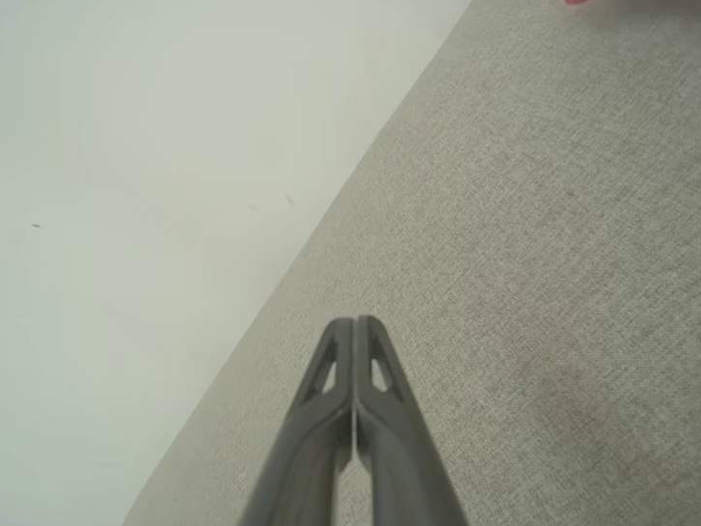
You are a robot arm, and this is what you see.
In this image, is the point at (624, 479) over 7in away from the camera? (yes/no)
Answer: No
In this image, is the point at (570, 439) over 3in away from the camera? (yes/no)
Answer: Yes
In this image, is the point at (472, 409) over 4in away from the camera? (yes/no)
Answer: Yes
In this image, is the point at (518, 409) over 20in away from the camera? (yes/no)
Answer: No
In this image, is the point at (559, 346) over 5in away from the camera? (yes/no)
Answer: Yes
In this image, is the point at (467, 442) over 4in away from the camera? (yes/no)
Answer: Yes
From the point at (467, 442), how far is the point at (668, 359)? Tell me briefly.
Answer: About 3.1in apart.
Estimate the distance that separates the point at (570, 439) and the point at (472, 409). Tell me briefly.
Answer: Just about 1.7in.
